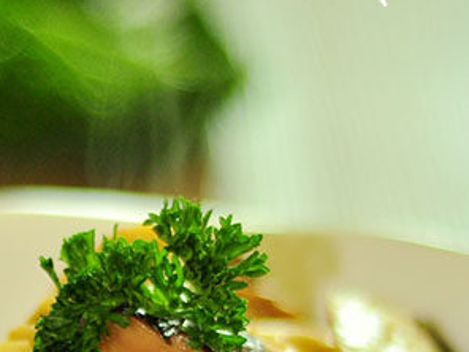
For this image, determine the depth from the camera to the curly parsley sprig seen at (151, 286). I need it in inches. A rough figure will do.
14
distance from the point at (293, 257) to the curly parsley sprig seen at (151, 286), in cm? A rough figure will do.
6
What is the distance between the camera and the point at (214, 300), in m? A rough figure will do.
0.34
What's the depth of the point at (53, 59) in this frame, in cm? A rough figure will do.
55
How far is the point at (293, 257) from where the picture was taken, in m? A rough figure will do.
0.40
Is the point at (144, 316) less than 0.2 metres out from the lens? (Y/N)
N
